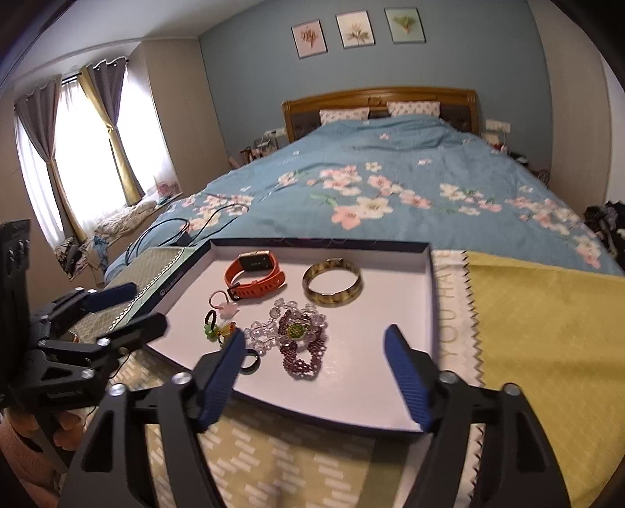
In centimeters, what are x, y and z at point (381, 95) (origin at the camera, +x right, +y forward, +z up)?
(58.2, 160.3, 150.7)

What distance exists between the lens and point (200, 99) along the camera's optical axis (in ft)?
6.64

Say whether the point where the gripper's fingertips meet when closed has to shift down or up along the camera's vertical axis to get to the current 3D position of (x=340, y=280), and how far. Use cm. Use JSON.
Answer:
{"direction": "up", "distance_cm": 2.6}

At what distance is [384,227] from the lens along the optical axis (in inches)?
18.00

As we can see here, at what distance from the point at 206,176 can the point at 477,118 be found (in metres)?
2.82

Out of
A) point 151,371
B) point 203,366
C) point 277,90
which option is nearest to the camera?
point 203,366

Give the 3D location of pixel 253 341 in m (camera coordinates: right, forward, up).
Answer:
(-0.054, 0.204, -0.063)

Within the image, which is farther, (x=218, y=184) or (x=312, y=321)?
(x=218, y=184)

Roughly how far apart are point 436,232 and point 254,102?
8.481ft

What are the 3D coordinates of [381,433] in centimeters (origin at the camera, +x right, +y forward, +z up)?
(3.9, 11.1, -9.4)

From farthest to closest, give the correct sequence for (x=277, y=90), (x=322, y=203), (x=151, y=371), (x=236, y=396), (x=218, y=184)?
(x=277, y=90), (x=218, y=184), (x=322, y=203), (x=151, y=371), (x=236, y=396)

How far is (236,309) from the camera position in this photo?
24.3 centimetres

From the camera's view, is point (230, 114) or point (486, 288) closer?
point (486, 288)

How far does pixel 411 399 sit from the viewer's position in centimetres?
7.3

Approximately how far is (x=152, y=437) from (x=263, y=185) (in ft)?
3.23

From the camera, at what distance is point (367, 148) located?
3.572 feet

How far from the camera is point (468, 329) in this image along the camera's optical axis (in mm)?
171

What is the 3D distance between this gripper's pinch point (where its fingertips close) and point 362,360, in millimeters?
68

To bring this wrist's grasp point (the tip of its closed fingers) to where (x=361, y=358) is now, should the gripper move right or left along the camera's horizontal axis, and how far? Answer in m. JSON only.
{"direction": "right", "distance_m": 0.036}

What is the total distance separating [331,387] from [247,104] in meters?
2.85

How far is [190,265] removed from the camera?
304mm

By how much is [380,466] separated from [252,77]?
2906 millimetres

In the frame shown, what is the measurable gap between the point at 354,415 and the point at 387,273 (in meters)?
0.15

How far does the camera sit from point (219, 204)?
91.7 cm

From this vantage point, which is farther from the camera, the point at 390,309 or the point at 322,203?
the point at 322,203

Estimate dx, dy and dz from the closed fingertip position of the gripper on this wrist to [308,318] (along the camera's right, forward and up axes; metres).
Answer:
(-0.006, 0.084, -0.007)

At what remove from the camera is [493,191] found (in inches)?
23.63
